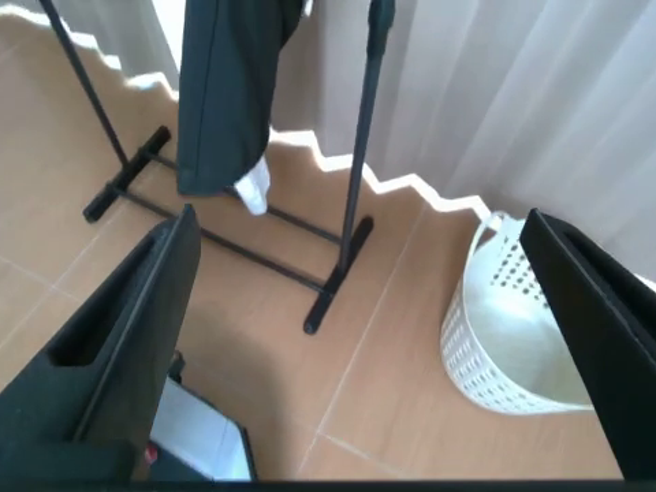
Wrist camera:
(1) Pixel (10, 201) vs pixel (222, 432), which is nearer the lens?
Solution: Pixel (222, 432).
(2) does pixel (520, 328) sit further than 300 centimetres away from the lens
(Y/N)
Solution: N.
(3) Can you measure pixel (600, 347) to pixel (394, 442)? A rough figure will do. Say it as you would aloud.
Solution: One hundred five centimetres.
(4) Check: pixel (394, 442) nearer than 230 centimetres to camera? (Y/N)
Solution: Y.
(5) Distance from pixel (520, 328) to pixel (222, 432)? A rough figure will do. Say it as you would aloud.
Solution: Eighty-two centimetres.
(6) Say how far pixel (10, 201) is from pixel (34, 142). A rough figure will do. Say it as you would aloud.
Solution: Twenty-four centimetres.
